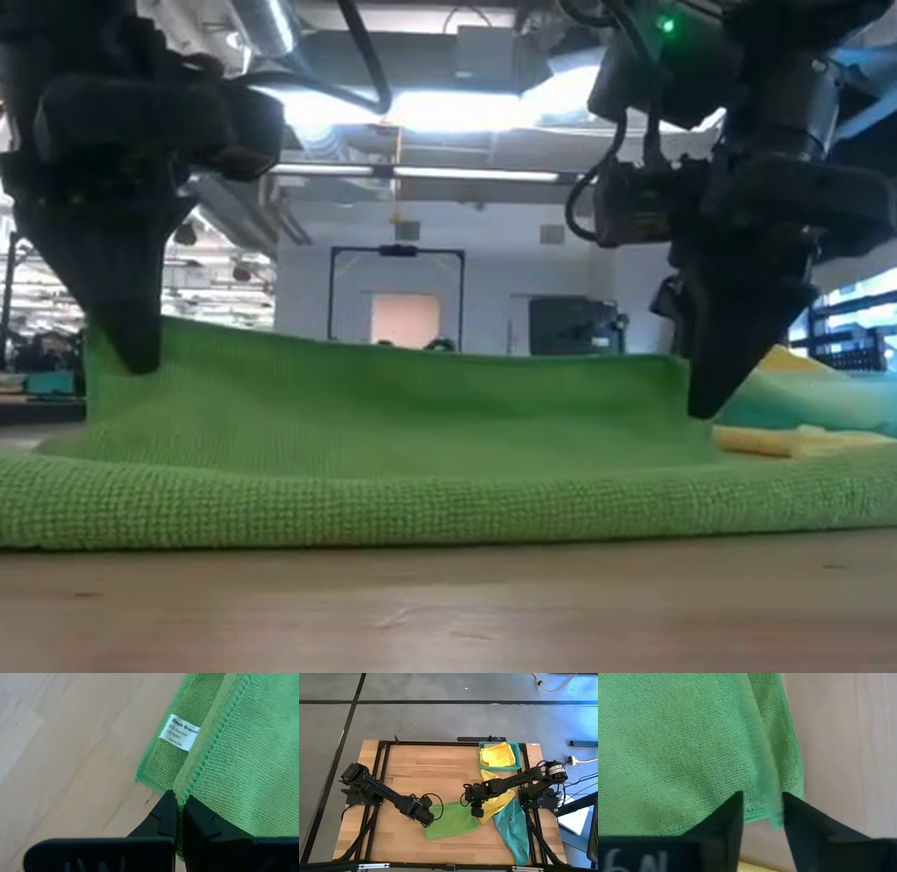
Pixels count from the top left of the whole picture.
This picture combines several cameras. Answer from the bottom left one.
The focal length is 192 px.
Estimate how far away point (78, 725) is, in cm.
15.5
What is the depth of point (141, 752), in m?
0.152
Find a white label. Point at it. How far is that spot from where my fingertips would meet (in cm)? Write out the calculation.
Where the fingertips would meet: at (175, 801), depth ≈ 11.0 cm
White label: at (180, 734), depth ≈ 14.4 cm
Ahead = object depth − fingertip depth = 14.4 − 11.0 = 3.4 cm
Right of the fingertips ≈ 0.7 cm
Down from the fingertips ≈ -4.4 cm
Distance = √(ahead² + right² + down²) = √(3.4² + 0.7² + (-4.4)²) = 5.6 cm
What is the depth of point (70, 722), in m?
0.155
